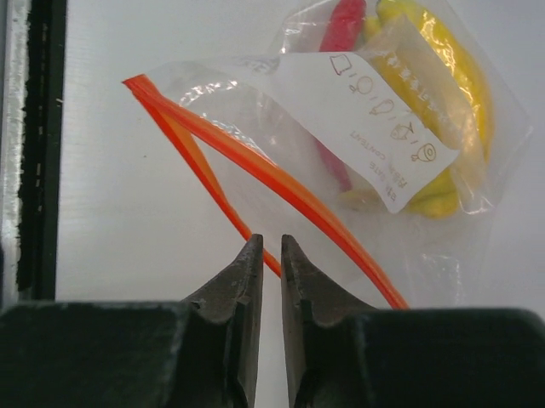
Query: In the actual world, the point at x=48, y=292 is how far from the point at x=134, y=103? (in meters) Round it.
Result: ~0.14 m.
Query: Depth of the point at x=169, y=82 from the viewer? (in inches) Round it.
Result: ~6 in.
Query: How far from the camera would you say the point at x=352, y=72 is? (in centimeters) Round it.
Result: ~17 cm.
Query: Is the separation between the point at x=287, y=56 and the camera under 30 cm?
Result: Yep.
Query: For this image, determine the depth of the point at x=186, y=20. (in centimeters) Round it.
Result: ~25 cm.
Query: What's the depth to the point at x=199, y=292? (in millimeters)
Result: ~86 mm.
